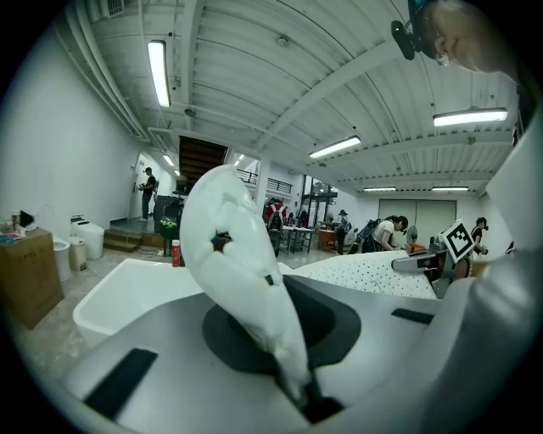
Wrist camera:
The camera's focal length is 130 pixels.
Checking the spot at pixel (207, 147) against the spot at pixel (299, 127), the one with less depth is the spot at pixel (299, 127).
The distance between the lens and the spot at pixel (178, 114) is 1.9 metres.
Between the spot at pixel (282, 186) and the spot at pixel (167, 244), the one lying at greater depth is the spot at pixel (282, 186).
